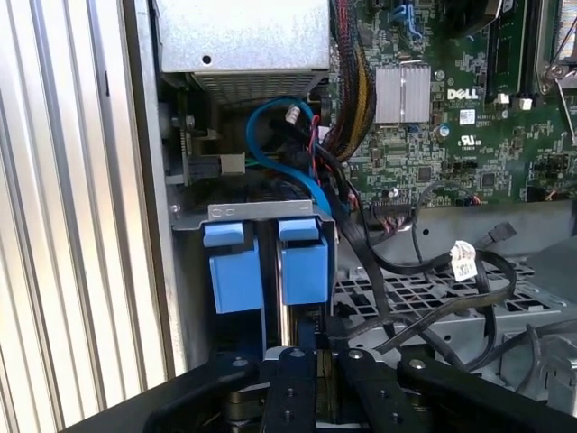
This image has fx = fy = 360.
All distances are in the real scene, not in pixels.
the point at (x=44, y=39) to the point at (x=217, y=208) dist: 23.5 centimetres
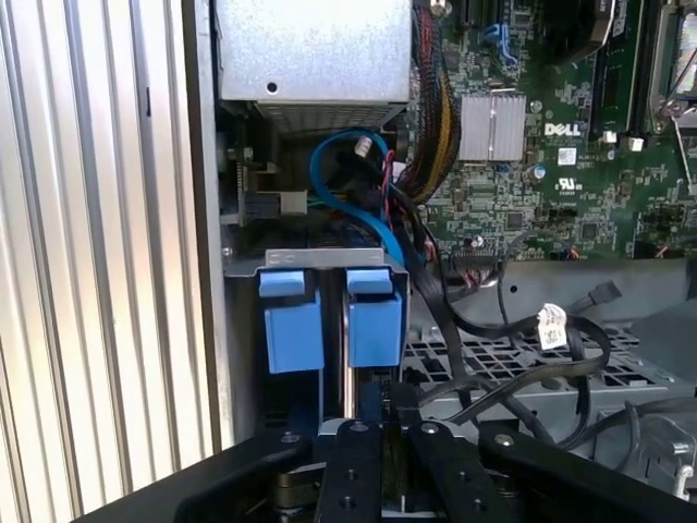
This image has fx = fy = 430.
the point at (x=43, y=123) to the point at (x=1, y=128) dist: 2.6 centimetres
